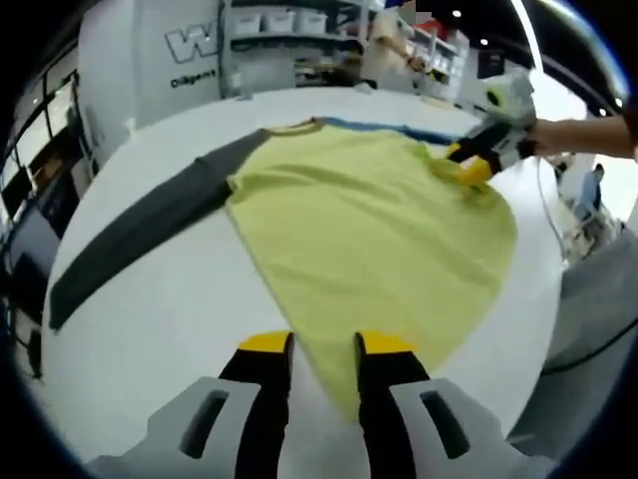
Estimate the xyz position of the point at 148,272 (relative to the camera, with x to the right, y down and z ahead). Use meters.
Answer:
(-0.161, 0.030, 0.143)

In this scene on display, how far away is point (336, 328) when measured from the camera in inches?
5.06

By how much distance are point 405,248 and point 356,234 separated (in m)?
0.046

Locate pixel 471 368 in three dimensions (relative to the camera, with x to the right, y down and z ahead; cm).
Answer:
(10.8, 9.4, 10.5)

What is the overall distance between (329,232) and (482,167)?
20.7cm

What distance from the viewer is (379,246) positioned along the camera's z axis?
0.177m

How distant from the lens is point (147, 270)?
5.70 inches

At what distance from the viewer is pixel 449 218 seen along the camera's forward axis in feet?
0.688

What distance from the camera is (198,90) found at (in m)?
1.657

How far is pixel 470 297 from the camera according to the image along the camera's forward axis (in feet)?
0.473

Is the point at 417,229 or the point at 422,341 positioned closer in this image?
the point at 422,341

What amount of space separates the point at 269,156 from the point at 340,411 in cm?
29.6

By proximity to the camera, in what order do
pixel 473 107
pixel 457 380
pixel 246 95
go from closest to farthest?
pixel 457 380
pixel 246 95
pixel 473 107

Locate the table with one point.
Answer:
(150, 329)

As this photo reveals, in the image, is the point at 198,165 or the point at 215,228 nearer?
the point at 215,228

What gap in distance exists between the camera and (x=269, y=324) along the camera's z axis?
0.129m

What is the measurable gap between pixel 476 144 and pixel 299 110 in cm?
44.9

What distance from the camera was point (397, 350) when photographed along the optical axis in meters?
0.084
